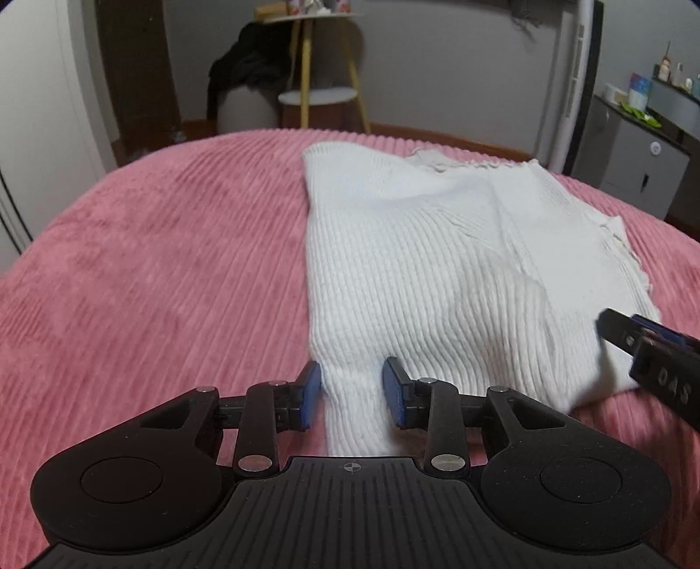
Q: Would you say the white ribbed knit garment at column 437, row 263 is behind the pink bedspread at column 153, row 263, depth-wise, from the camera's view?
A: no
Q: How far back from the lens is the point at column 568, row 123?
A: 104.4 cm
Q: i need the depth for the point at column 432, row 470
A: 6.1 cm
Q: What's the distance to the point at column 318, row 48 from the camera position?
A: 138.7 cm
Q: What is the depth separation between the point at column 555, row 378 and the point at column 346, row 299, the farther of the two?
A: 4.9 cm
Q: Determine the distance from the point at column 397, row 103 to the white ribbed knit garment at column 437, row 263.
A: 169.9 cm
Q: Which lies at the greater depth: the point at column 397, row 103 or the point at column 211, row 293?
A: the point at column 397, row 103
